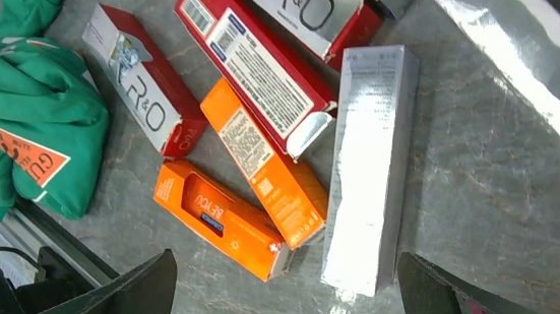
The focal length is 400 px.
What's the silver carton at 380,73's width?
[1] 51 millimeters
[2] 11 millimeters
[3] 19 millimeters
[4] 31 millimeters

1

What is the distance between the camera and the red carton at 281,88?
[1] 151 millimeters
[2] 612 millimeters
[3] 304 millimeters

3

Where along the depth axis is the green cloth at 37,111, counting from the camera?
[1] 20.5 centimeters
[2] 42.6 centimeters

2

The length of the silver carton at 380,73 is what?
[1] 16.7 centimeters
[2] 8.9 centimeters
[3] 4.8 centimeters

1

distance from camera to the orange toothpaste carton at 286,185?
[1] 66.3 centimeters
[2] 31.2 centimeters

2

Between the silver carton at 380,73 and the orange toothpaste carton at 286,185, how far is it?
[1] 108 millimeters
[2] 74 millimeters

1

